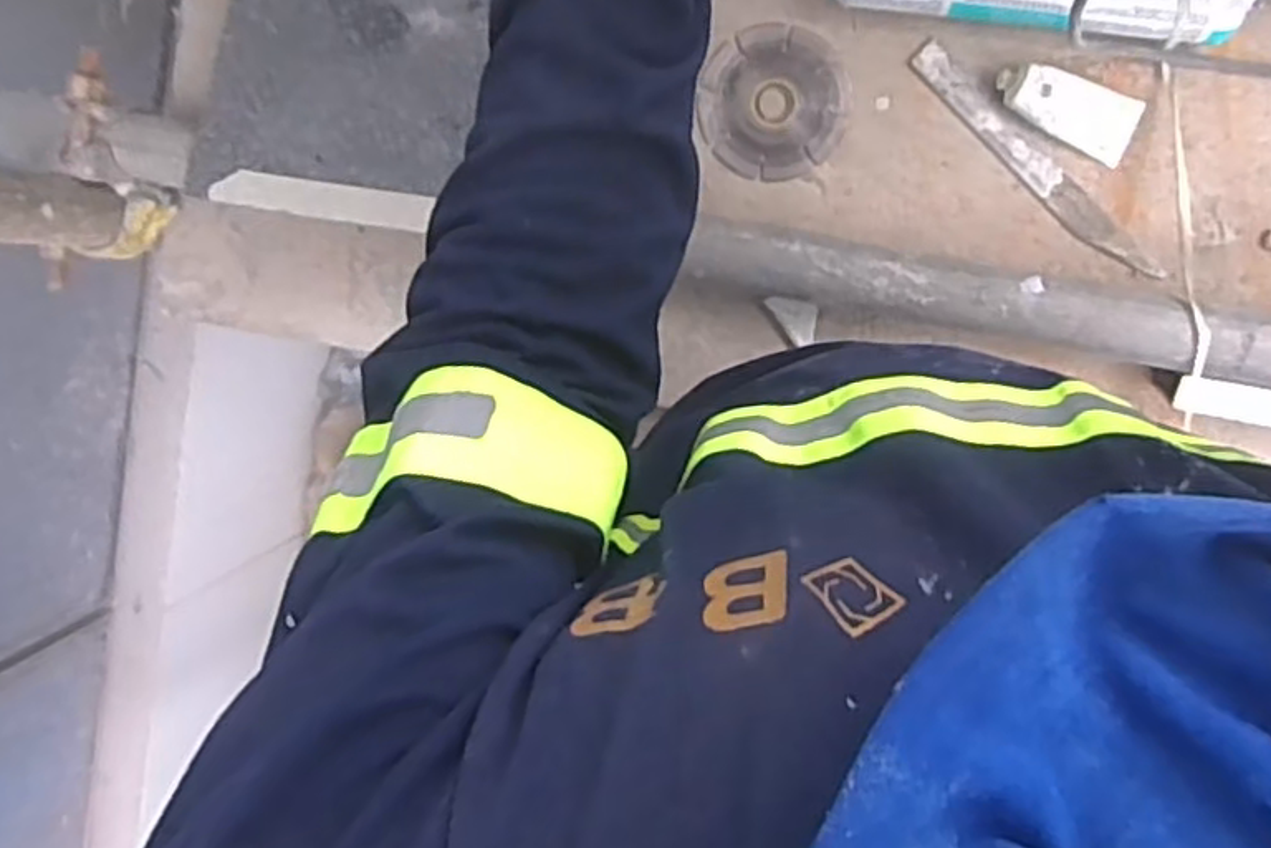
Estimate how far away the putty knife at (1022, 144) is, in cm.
67.0
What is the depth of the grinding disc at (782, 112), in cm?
68.1
